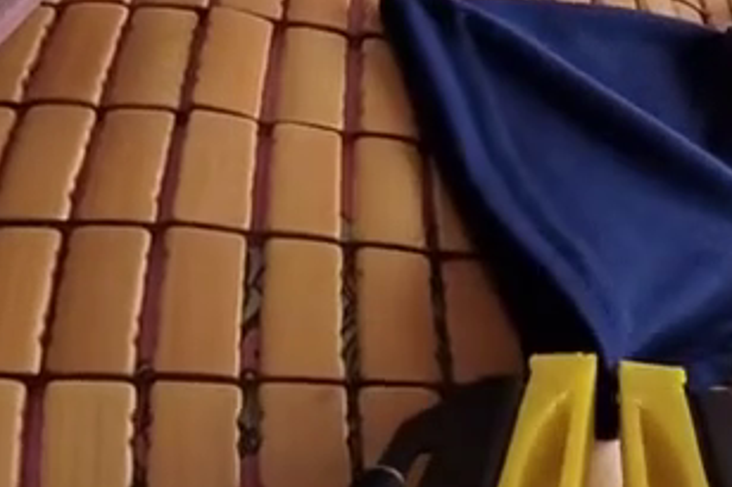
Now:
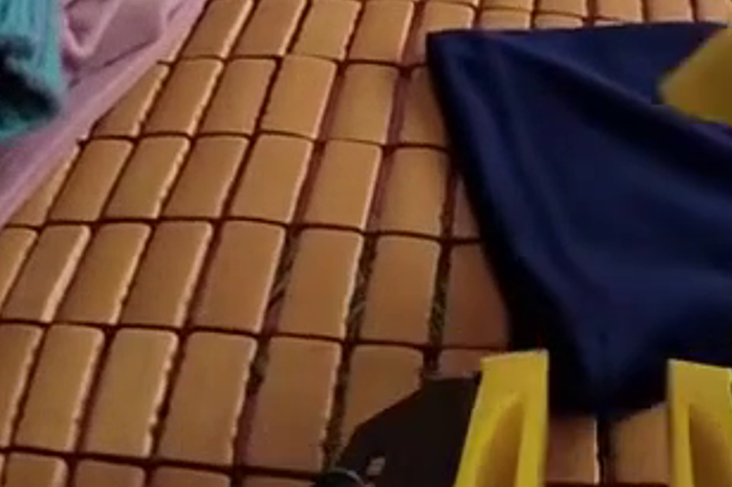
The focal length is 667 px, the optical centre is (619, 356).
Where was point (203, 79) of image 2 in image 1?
[104, 30]
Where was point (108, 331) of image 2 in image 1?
[31, 384]
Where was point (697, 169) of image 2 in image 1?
[671, 180]
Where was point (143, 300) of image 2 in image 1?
[70, 338]
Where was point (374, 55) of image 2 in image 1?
[316, 17]
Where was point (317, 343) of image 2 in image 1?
[311, 388]
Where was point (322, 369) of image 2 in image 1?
[323, 417]
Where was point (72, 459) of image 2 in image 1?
out of view
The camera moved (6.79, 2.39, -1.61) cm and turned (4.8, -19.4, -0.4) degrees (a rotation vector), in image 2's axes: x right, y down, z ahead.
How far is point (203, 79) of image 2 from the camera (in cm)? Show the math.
Match in image 1: (104, 30)
Lens distortion: too large to triangulate
Depth by eye ≈ 21.6 cm
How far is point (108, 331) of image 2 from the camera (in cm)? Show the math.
Match in image 1: (31, 384)
Lens distortion: too large to triangulate
Depth by eye ≈ 16.8 cm
